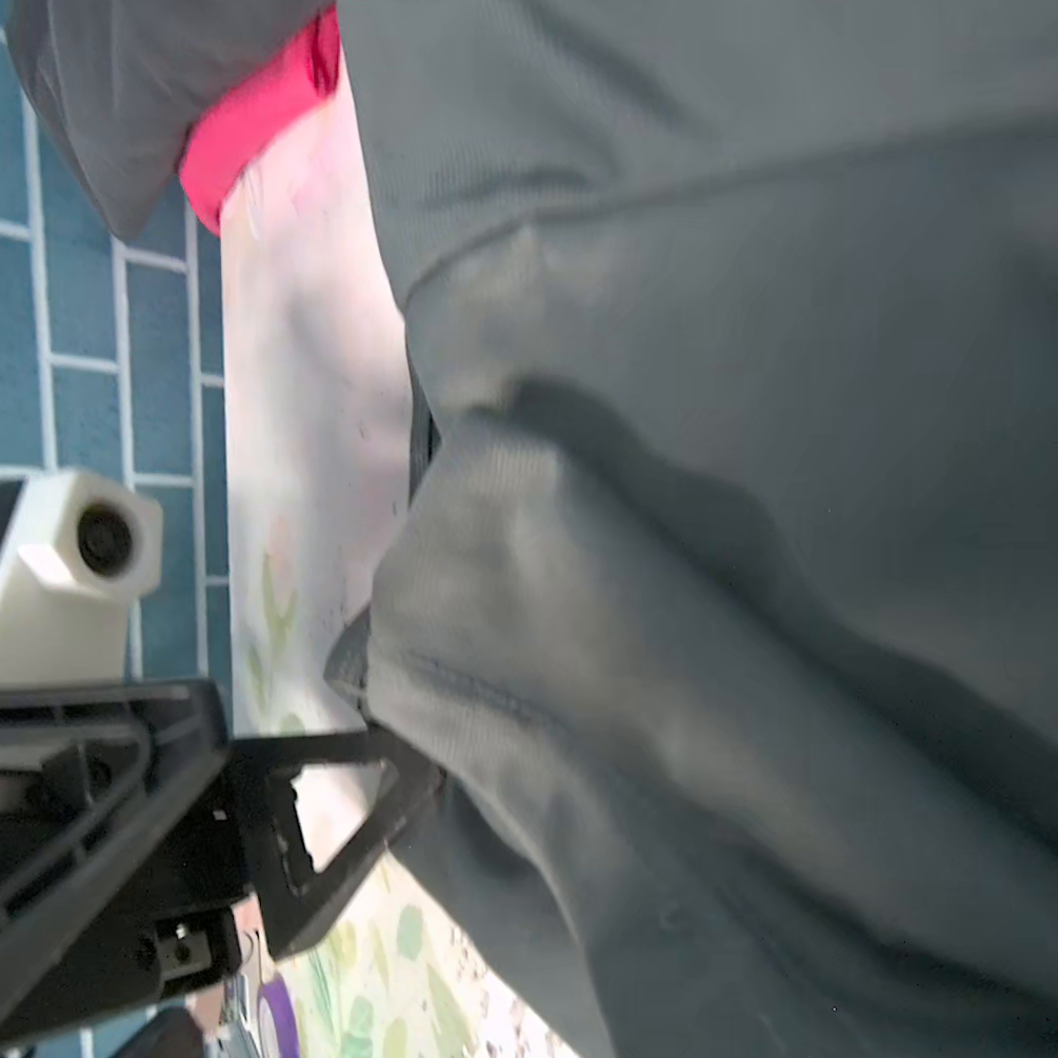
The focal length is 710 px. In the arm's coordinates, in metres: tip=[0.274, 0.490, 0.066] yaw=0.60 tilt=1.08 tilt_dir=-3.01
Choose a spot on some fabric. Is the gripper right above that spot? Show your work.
Fabric: pixel (293, 85)
Going straight down, the gripper lands at: (746, 944)
Error right in the image ≈ -0.180 m
Error up in the image ≈ 0.217 m
Image right, in the arm's axes = (cos(yaw), sin(yaw)) = (cos(0.60), sin(0.60)) = (0.825, 0.565)
Image up, in the arm's axes = (-sin(yaw), cos(yaw)) = (-0.565, 0.825)
Move = error right × image right + error up × image up = -0.180 × (0.825, 0.565) + 0.217 × (-0.565, 0.825) = (-0.271, 0.077) m
New position = tip + move = (0.274, 0.490) + (-0.271, 0.077) = (0.003, 0.567) m
Length of the move = √((-0.271)² + 0.077²) = 0.282 m
Lined up (within 0.02 m)? 0.282 ≥ 0.02, so no
